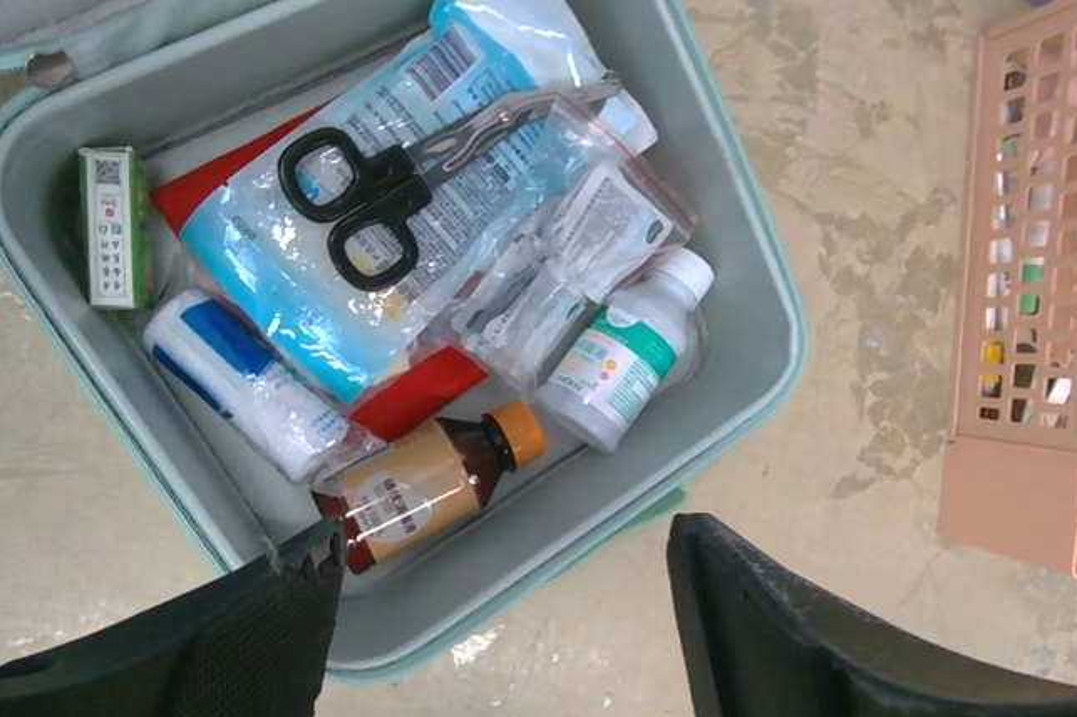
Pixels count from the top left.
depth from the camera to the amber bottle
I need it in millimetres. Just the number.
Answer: 291
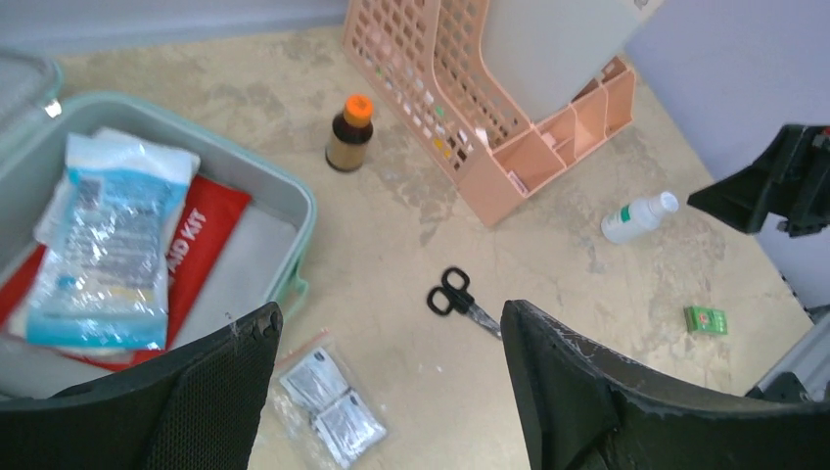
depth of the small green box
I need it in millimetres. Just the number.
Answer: 580
